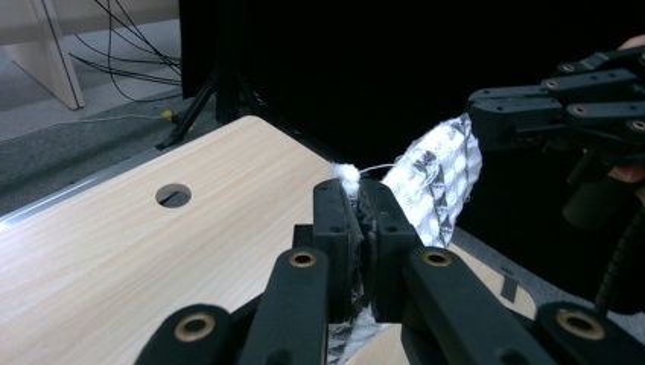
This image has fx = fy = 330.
Q1. How far does the surface at (93, 330) lie from the point of view of this shot (mm)?
A1. 341 millimeters

Q2. Can you tell me which is farther away, the surface at (131, 20) or the surface at (621, 149)?
A2. the surface at (131, 20)

Q3. what depth is the surface at (174, 50) at
Give it in mm.
A3. 1947 millimeters

Q4. Check which of the surface at (29, 47) and the surface at (34, 327) is farther from the camera.
A4. the surface at (29, 47)

Q5. In the actual world, the surface at (93, 330) is how far from the surface at (621, 149) (mm)?
A5. 453 millimeters

Q6. At what distance from the camera does the surface at (35, 330) appear (mm)?
A6. 331 millimeters

